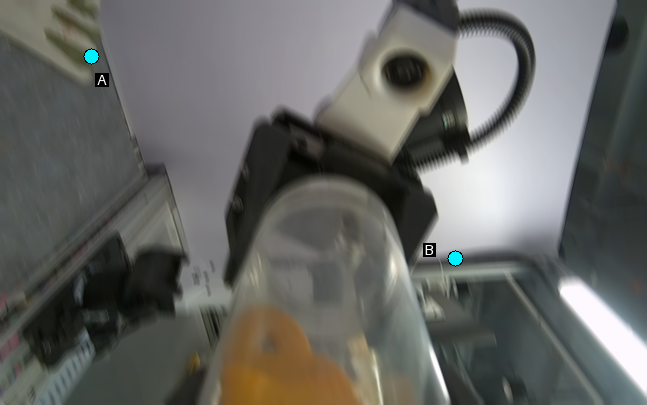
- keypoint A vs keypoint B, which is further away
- Keypoint B.
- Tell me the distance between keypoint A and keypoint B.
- 834 millimeters.
